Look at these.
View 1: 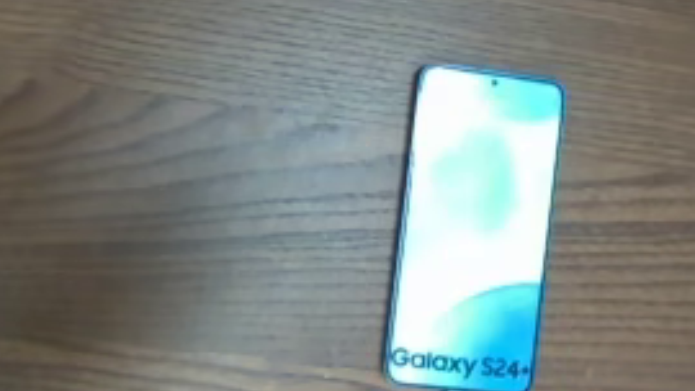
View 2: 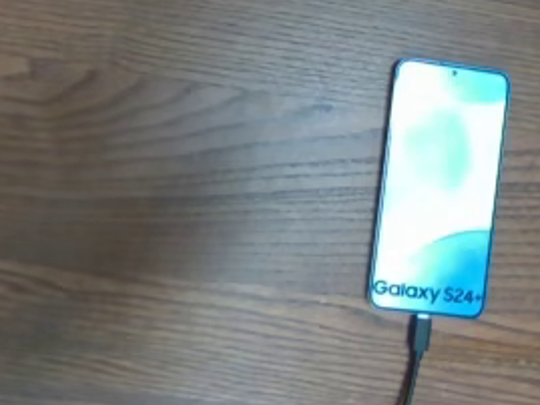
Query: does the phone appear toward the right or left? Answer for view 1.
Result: right
